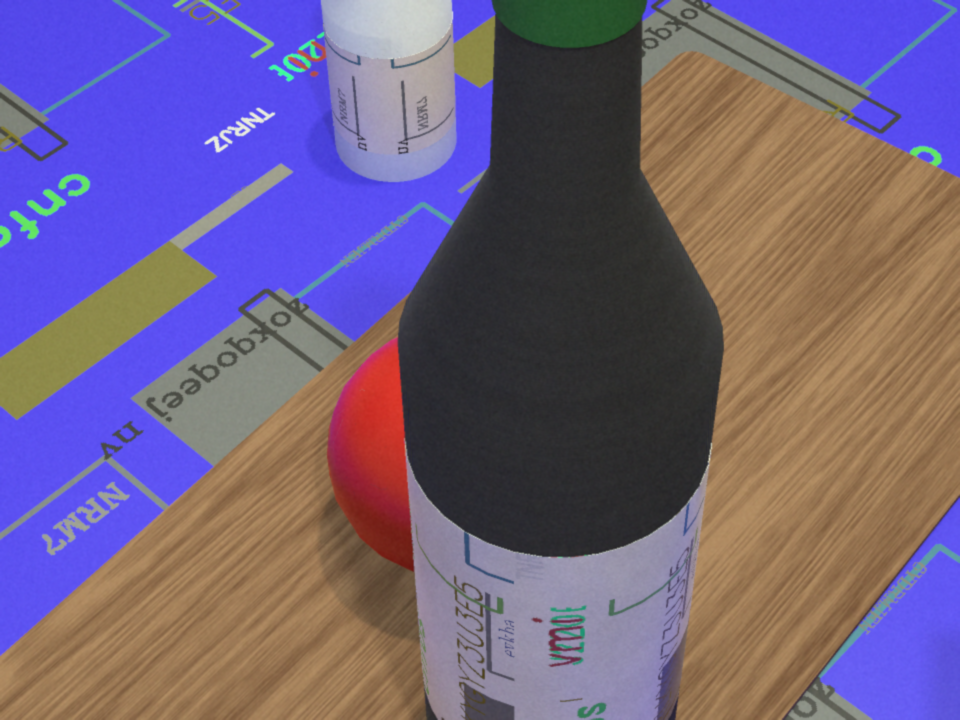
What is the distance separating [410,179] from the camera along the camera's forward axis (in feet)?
2.39

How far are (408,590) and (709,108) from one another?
263 millimetres

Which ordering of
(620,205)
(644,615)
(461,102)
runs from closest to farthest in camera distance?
(620,205)
(644,615)
(461,102)

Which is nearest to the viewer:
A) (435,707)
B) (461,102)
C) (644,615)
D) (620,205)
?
(620,205)

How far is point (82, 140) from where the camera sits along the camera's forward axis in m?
0.75

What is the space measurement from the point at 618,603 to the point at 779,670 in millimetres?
150

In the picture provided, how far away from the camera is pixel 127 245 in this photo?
709 mm

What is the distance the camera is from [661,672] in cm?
49.0

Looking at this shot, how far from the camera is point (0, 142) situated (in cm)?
74.9

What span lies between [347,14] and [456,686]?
0.29 m

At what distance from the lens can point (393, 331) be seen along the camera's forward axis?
0.67m

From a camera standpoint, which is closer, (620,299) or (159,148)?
(620,299)

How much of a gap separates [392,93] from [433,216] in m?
0.05

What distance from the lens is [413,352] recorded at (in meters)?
0.41

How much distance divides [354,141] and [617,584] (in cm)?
32.5

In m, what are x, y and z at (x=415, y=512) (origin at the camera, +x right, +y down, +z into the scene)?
(-0.016, 0.038, 0.455)

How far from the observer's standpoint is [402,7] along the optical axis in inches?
26.40

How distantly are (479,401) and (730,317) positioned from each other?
0.963 feet

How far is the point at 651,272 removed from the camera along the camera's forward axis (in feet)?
1.27

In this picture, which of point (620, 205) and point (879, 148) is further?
point (879, 148)

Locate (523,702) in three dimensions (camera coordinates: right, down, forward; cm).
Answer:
(1.1, 9.0, 47.9)

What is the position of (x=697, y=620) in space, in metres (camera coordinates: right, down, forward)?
(0.071, 0.085, 0.590)

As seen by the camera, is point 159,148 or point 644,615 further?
point 159,148
